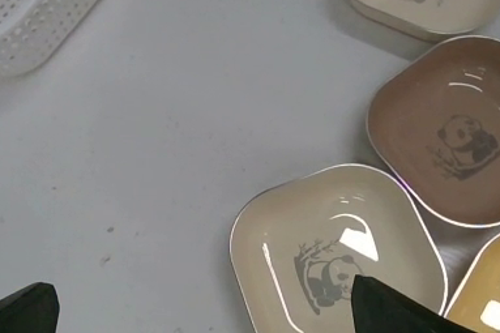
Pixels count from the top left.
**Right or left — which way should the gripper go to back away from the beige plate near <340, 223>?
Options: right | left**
left

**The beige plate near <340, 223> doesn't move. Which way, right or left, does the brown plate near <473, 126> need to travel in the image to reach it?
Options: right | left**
left

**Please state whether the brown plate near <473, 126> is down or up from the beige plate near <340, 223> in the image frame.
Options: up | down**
up

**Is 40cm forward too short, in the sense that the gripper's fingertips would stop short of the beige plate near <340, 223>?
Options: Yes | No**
No

